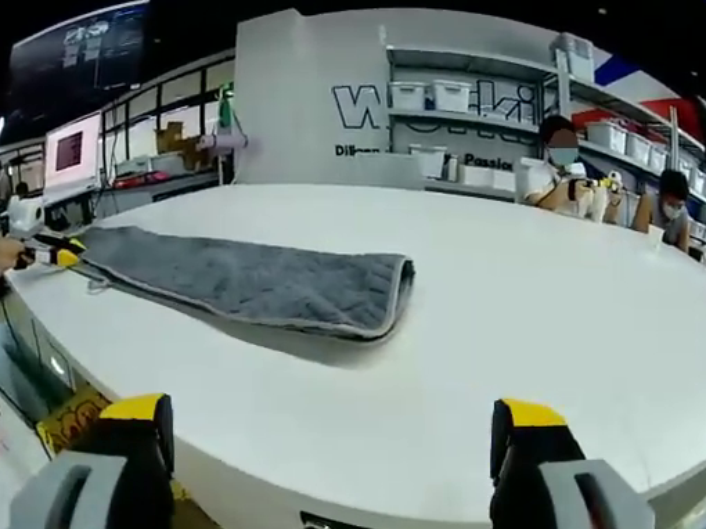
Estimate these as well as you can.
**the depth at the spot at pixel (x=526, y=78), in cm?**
195 centimeters

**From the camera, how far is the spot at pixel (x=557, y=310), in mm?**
283 millimeters

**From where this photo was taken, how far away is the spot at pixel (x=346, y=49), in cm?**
236 centimeters

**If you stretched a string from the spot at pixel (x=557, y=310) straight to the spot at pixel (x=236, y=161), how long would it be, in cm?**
330 centimeters

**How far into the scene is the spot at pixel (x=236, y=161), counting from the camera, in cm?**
294 centimeters

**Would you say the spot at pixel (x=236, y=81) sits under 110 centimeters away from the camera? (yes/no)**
no

